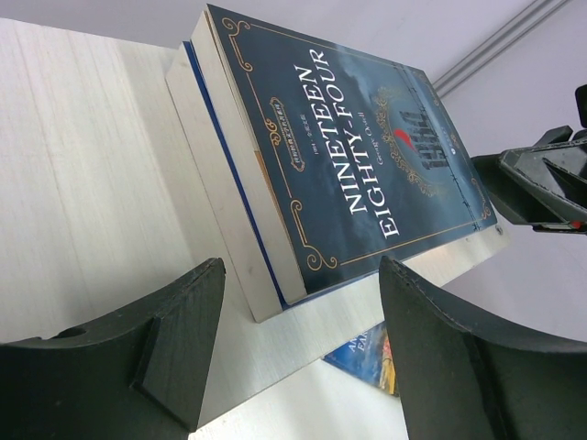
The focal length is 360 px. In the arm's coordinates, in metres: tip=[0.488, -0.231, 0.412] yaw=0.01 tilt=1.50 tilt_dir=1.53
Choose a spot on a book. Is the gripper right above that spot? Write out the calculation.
Book: pixel (335, 167)
Spot straight below the gripper: (298, 267)
Offset right in the picture ≈ 0.015 m
Offset up in the picture ≈ 0.058 m
Picture right, in the arm's axes = (cos(yaw), sin(yaw)) = (cos(0.01), sin(0.01)) = (1.000, 0.010)
Picture up, in the arm's axes = (-sin(yaw), cos(yaw)) = (-0.010, 1.000)
Move = offset right * picture right + offset up * picture up = 0.015 * (1.000, 0.010) + 0.058 * (-0.010, 1.000) = (0.014, 0.058) m
Goal = tip + move = (0.488, -0.231) + (0.014, 0.058) = (0.502, -0.173) m
Length of the move = sqrt(0.014^2 + 0.058^2) = 0.060 m
Lined up (within 0.02 m)? 0.060 >= 0.02, so no
